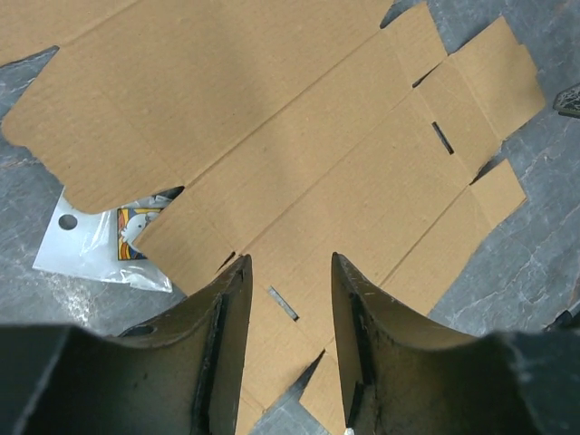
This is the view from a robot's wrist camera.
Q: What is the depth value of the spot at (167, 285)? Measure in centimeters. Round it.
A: The spot at (167, 285) sits about 19 centimeters away.
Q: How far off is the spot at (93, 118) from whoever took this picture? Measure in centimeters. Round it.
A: About 18 centimeters from the camera.
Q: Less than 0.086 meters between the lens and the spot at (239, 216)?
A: no
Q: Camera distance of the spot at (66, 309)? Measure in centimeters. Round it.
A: The depth is 18 centimeters.
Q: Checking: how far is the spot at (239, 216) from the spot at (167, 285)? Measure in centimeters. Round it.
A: Roughly 6 centimeters in a straight line.
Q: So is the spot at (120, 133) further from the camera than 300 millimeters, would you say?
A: no
